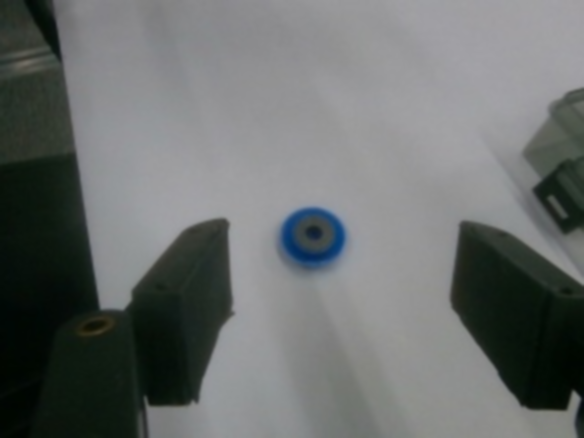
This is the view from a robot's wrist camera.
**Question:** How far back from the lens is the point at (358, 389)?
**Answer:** approx. 0.151 metres

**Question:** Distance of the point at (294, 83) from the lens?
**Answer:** approx. 0.228 metres

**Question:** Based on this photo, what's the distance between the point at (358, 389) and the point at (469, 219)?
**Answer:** approx. 0.096 metres

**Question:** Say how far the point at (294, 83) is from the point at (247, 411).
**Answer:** approx. 0.171 metres

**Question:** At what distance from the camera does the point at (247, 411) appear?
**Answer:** approx. 0.146 metres

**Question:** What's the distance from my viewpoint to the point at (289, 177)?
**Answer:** approx. 0.197 metres

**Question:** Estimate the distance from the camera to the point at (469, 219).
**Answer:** approx. 0.188 metres

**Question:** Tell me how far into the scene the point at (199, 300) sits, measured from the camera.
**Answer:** approx. 0.078 metres

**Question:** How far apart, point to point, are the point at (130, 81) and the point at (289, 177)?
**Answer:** approx. 0.109 metres

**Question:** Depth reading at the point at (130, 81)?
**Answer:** approx. 0.225 metres

